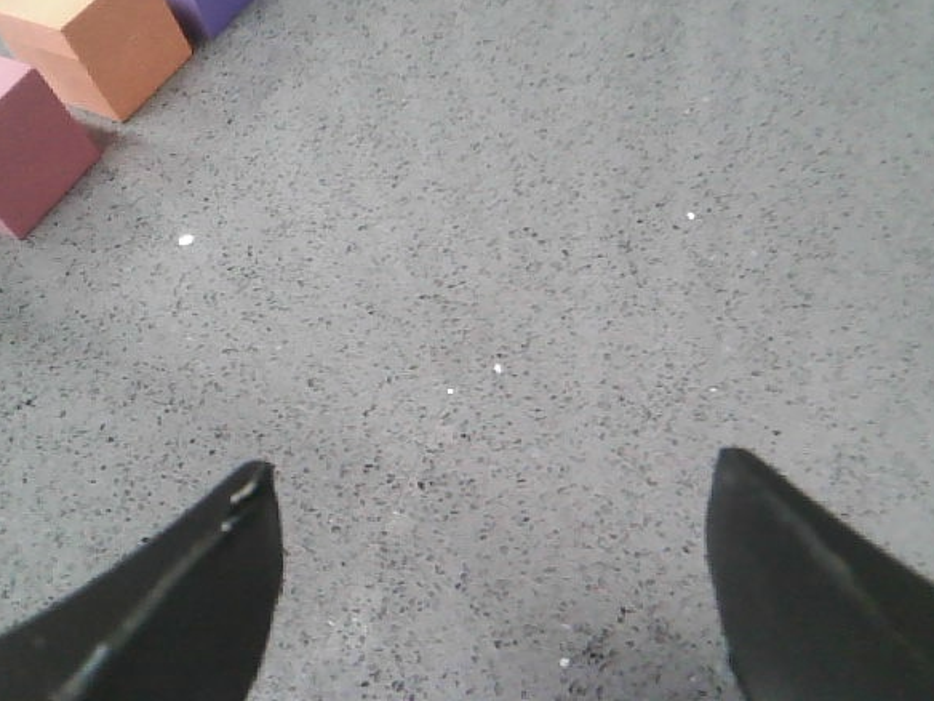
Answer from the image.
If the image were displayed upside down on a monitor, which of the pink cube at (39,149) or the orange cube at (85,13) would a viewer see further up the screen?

the pink cube

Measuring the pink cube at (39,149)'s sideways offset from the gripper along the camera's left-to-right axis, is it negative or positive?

negative

